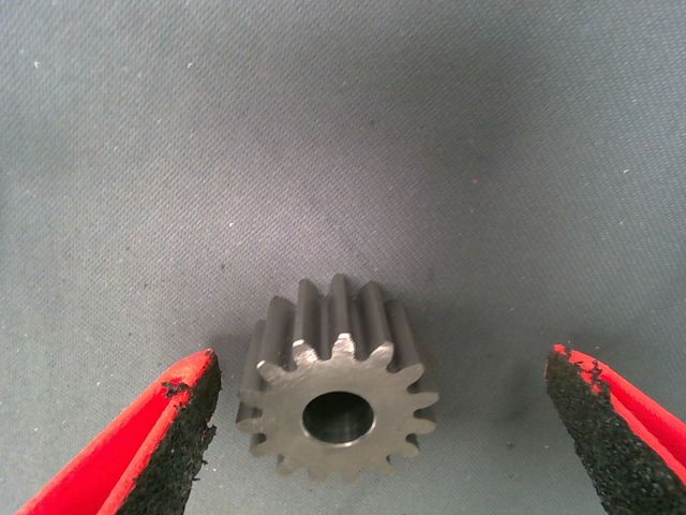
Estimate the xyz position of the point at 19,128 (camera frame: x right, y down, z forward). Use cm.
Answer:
(-6.8, -2.5, 8.3)

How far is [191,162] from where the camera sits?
8.8 centimetres

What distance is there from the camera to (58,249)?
0.310 ft

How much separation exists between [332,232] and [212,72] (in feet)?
0.14

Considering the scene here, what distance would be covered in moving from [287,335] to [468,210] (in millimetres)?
51

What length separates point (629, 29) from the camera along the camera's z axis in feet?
0.27

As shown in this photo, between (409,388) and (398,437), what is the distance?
12 millimetres

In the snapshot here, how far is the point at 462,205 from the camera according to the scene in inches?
3.79

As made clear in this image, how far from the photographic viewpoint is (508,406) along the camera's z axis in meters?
0.12

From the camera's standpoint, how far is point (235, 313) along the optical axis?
0.10 metres

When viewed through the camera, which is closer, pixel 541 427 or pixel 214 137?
pixel 214 137

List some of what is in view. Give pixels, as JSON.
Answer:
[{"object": "smaller gear", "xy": [337, 397]}]

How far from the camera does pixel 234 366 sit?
0.367 feet

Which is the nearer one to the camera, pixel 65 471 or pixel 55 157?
pixel 65 471

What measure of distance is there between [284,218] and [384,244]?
24mm

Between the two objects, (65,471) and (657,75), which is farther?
(657,75)

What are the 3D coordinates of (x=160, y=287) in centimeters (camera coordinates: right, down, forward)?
(-4.7, 0.9, 10.0)

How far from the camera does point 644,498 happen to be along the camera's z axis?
0.218ft
